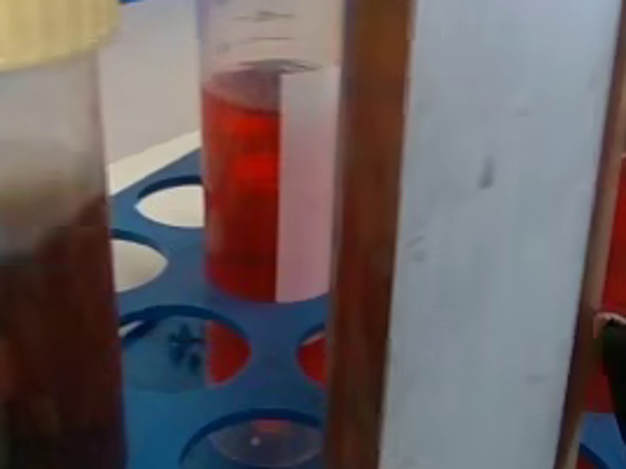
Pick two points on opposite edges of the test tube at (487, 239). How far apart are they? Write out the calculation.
Physical size ≈ 2.5 cm
Edges: (339, 230), (605, 247)
Apparent size = √((605 - 339)² + (247 - 230)²) = 267 px
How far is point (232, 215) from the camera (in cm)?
17.7
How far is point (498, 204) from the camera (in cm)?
8.0
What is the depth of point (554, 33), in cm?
7.5
